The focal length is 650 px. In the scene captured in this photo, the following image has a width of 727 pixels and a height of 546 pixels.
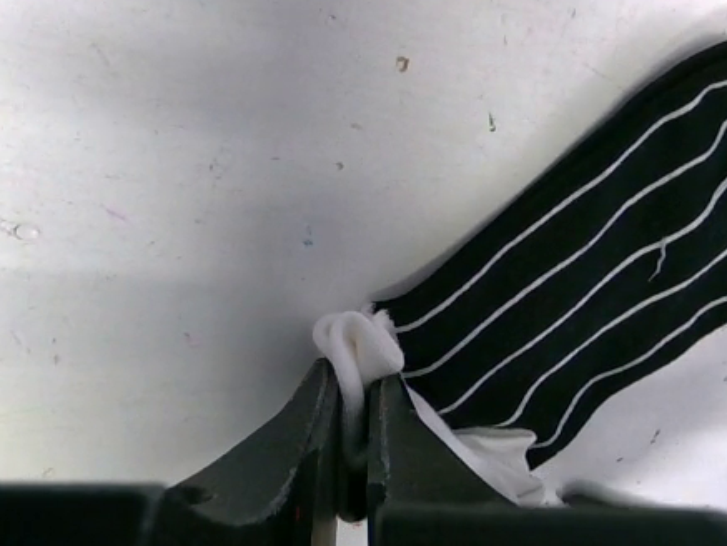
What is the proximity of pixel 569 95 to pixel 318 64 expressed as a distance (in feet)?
0.20

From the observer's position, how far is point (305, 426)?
0.332ft

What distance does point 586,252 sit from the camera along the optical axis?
16.3 centimetres

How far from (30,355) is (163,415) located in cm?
3.1

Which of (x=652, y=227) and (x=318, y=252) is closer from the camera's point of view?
(x=318, y=252)

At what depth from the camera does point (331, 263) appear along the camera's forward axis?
0.14 meters

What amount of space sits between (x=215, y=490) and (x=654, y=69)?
0.449ft

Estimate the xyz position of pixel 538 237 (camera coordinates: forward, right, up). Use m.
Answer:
(0.157, 0.042, 0.009)

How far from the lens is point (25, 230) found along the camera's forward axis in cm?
11.5

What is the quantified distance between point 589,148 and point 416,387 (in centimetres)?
7.1

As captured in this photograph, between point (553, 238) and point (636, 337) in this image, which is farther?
point (636, 337)

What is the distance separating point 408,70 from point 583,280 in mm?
73

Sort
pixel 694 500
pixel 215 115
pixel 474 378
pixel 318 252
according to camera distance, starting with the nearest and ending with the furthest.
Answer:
1. pixel 215 115
2. pixel 318 252
3. pixel 474 378
4. pixel 694 500

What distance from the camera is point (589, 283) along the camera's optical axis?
167 mm

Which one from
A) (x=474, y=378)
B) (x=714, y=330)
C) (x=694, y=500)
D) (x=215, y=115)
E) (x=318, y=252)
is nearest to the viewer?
(x=215, y=115)

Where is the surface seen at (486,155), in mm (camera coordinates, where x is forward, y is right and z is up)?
(145, 27, 26)

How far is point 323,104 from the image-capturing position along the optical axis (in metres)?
0.13

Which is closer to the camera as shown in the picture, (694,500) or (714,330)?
(714,330)

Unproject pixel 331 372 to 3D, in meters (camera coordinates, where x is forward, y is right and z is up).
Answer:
(0.135, -0.006, -0.021)

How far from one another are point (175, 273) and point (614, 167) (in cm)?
10.5

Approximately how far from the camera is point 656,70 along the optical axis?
15.3 centimetres

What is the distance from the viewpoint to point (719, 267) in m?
0.18

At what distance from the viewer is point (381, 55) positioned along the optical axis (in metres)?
0.13
